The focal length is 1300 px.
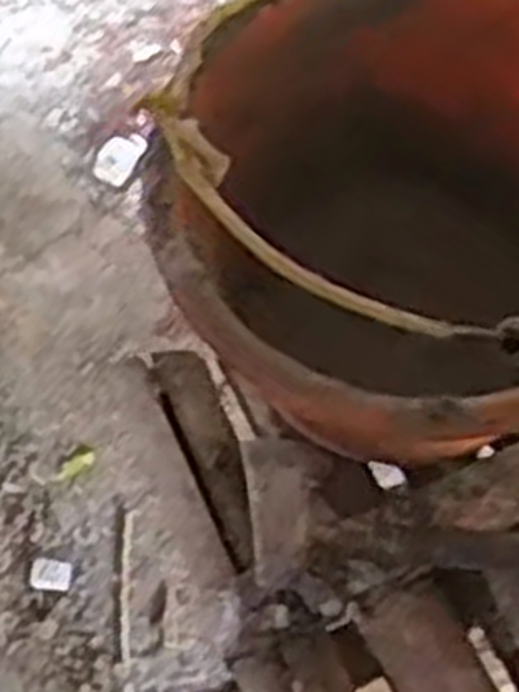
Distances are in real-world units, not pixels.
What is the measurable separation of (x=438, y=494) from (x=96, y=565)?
5.881 feet

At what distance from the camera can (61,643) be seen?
7.962 ft

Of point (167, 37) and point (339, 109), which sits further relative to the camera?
point (167, 37)

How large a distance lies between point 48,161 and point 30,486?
0.720 metres

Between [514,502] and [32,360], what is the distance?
6.680 ft

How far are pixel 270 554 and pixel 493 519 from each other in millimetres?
131

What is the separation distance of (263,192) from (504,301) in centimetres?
16.9

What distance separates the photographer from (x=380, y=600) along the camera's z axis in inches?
29.02

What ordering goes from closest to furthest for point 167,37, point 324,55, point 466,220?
point 324,55 < point 466,220 < point 167,37

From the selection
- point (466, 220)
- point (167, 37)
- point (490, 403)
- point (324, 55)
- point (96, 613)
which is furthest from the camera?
point (167, 37)

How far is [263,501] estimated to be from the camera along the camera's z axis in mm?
728

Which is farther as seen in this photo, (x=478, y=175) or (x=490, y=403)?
(x=478, y=175)

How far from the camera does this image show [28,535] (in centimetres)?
248.6

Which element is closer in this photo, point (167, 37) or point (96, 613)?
point (96, 613)

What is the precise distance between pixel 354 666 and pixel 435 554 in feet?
0.284

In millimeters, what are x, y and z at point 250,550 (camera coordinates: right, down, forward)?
(-5, 116, 748)

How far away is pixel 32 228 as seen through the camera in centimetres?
278.2

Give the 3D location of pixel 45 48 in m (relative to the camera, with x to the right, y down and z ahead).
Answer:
(-0.470, -0.653, 2.836)

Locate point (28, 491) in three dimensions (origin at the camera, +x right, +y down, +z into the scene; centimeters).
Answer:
(-44.1, 27.7, 252.8)

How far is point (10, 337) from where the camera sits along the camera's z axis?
8.890 ft

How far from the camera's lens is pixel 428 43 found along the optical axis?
27.61 inches

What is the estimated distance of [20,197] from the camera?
9.160 ft

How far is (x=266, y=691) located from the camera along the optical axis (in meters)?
0.728
